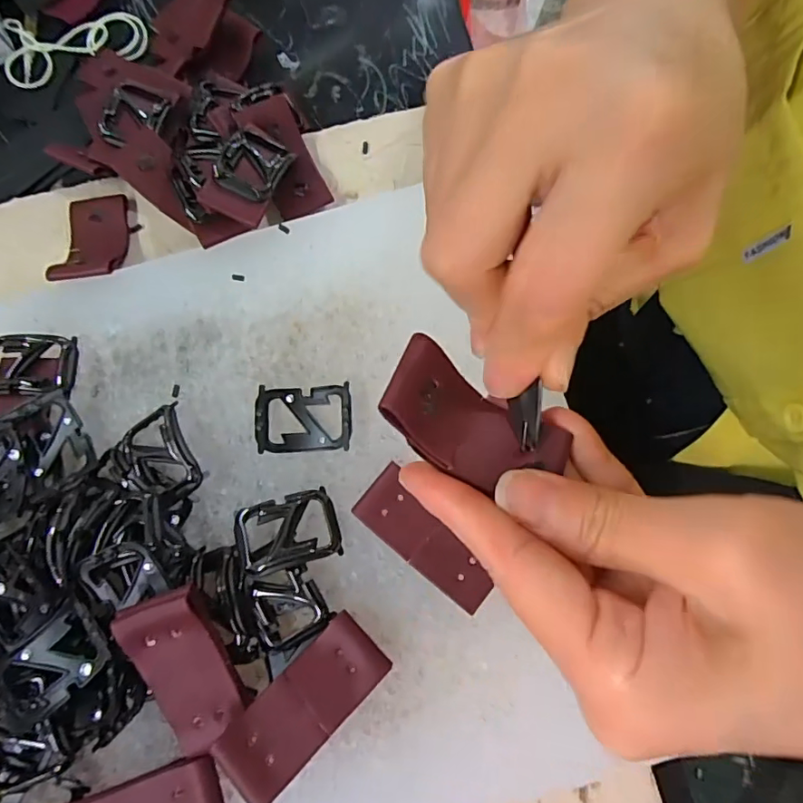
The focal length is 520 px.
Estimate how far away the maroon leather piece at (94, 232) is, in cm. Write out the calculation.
Opposite edges: (88, 199), (88, 277)
Actual size ≈ 3.8 cm
Apparent size = 277 − 199 = 78 px
Depth = focal length × actual size / apparent size = 520 × 3.8 / 78 = 25.3 cm
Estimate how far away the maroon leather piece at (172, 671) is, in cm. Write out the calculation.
Opposite edges: (136, 605), (209, 751)
Actual size ≈ 5.8 cm
Apparent size = √((209 − 136)² + (751 − 605)²) = 163 px
Depth = focal length × actual size / apparent size = 520 × 5.8 / 163 = 18.5 cm
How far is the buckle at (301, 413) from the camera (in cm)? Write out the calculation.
Opposite edges: (254, 417), (352, 417)
Actual size ≈ 4.1 cm
Apparent size = 352 − 254 = 98 px
Depth = focal length × actual size / apparent size = 520 × 4.1 / 98 = 21.8 cm
